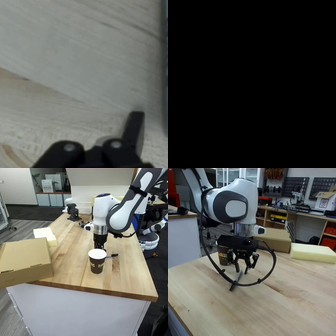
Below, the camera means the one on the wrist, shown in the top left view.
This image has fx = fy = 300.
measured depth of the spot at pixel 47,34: 15.6 cm
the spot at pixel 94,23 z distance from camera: 15.1 cm
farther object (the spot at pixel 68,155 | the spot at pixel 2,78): the spot at pixel 2,78
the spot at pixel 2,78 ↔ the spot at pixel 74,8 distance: 5.3 cm
